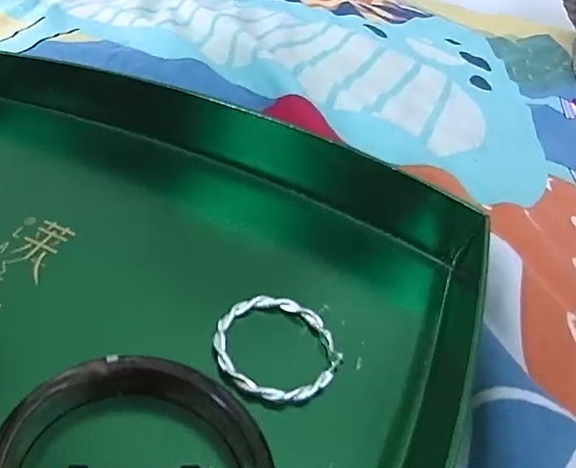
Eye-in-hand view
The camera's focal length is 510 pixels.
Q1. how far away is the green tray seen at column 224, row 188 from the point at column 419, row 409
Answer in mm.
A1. ~121 millimeters

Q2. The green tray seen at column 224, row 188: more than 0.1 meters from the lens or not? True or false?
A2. true

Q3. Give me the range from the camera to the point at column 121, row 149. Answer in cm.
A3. ~22.7 centimeters

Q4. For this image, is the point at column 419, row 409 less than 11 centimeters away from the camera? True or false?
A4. false

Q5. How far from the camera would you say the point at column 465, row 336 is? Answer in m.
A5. ~0.154 meters

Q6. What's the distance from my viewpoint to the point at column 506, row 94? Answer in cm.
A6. ~46.1 centimeters

